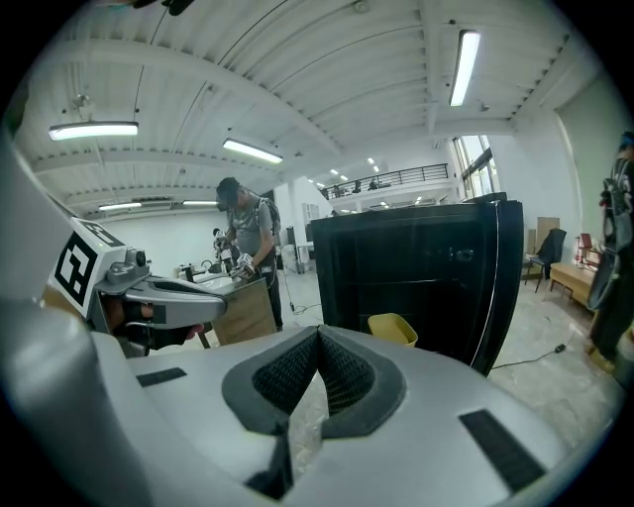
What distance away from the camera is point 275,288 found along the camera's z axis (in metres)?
1.427

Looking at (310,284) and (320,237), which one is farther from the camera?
(310,284)

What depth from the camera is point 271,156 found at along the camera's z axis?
7.768 feet

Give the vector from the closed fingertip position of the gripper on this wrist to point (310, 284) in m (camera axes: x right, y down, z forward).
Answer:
(-0.165, 0.613, 2.935)

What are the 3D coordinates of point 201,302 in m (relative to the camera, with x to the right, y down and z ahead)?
(-0.119, 0.051, 0.125)

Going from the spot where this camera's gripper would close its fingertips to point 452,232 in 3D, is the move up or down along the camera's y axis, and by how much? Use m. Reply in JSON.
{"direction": "up", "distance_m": 0.098}

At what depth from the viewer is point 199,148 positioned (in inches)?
75.53

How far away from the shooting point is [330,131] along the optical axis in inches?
91.54

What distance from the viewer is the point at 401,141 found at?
236.6 cm

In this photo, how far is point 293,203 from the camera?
3.958 m

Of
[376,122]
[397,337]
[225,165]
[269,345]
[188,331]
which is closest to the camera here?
[269,345]

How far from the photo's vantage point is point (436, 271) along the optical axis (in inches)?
12.48

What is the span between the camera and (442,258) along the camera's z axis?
29.9cm

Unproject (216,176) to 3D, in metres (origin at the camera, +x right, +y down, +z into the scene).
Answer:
(-2.630, -1.945, 3.176)

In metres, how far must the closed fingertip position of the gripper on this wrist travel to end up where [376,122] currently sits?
3.279

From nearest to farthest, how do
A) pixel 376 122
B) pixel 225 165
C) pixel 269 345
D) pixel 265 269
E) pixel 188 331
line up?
pixel 269 345 → pixel 188 331 → pixel 265 269 → pixel 376 122 → pixel 225 165

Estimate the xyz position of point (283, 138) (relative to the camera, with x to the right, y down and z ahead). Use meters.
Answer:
(-0.640, -2.087, 2.314)

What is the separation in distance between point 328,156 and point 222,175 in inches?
106.57

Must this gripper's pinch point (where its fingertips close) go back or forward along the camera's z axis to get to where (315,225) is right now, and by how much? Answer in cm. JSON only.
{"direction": "forward", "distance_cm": 20.2}

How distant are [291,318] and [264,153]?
2.630m

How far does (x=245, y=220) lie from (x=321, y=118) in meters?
2.152

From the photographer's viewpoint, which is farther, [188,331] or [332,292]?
[332,292]

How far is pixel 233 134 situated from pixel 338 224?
9.397 ft

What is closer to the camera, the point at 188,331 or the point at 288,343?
the point at 288,343

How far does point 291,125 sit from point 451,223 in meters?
2.797

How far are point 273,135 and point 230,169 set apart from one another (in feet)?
4.846

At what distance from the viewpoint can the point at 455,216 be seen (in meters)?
0.214
